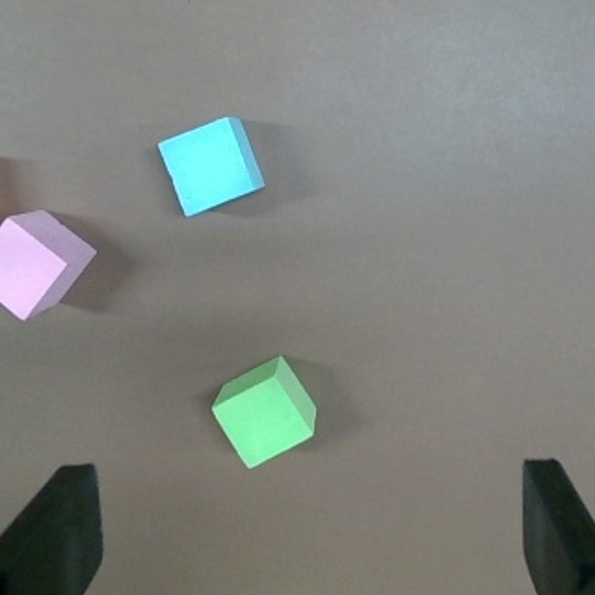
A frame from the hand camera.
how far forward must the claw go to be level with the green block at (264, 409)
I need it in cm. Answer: 39.4 centimetres
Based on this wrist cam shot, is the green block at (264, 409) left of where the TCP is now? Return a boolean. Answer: True
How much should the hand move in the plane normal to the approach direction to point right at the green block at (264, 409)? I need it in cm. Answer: 6.2 centimetres left / 14.6 centimetres down
